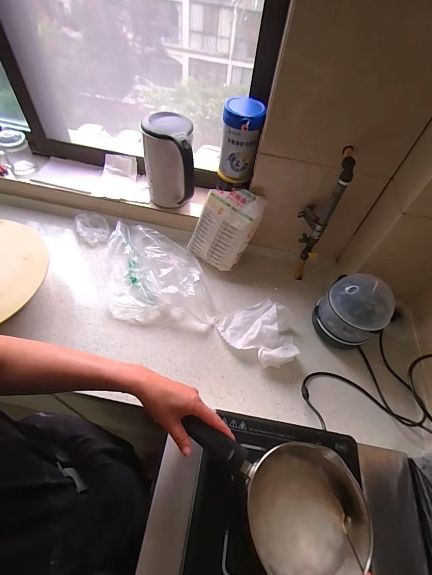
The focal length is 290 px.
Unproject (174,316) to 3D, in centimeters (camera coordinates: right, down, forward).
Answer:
(-11.4, 7.9, 79.9)

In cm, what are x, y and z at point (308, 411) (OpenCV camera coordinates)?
(21.8, 29.2, 67.9)

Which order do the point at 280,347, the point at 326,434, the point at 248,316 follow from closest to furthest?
1. the point at 326,434
2. the point at 280,347
3. the point at 248,316

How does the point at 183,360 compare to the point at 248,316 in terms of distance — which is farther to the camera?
the point at 248,316

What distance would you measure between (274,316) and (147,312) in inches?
13.15

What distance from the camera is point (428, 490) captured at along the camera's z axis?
51.3cm

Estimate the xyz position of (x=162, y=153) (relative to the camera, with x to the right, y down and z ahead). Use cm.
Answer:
(-14.3, -36.0, 77.3)

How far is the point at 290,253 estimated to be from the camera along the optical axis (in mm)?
952

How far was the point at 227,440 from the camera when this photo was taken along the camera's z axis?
0.420 meters

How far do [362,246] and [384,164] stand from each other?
0.645 feet

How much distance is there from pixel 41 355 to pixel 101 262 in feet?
1.710

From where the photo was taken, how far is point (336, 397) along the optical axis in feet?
2.341

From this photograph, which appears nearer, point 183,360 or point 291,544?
point 291,544

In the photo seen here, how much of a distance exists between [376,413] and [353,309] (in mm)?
258

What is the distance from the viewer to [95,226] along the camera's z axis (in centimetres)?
92.9

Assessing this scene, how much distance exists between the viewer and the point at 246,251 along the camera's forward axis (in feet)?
3.124

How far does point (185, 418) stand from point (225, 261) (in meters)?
0.513

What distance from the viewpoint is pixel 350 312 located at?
0.703 m

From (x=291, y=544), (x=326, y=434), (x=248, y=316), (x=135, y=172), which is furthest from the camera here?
(x=135, y=172)

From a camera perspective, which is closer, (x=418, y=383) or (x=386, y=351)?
(x=418, y=383)

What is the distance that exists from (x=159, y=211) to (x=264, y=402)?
25.12 inches

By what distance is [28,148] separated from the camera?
93.9 cm

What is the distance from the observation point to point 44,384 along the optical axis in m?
0.402
